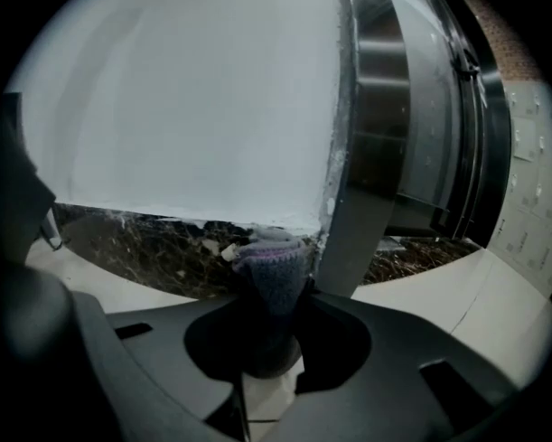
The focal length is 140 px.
Seen from the camera, the purple-grey cloth seen at [272, 268] lies at a depth of 7.7cm.
The distance between the camera and the surface at [295, 290] comes out to 8.3cm.
Measured from the camera, the surface at [231, 238] sits behind the surface at [189, 316] by 7.5cm.
